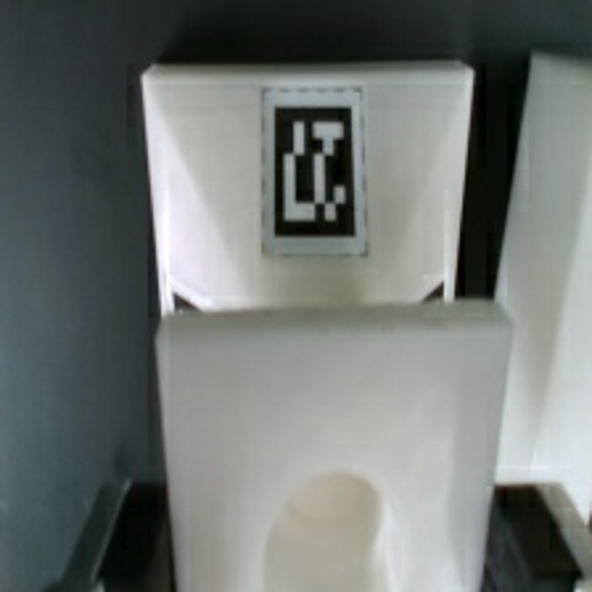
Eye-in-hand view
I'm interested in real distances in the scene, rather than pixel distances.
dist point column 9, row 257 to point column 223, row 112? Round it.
0.08 metres
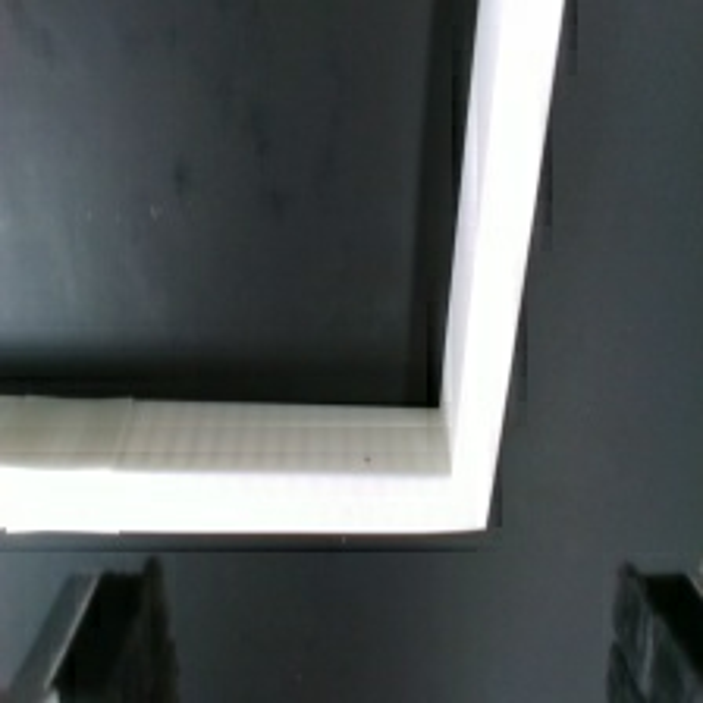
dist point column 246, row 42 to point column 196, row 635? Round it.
0.20 metres
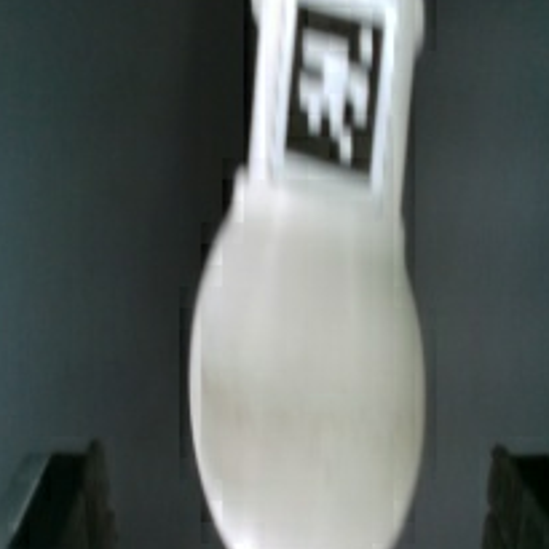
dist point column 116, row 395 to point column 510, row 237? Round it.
0.14 metres
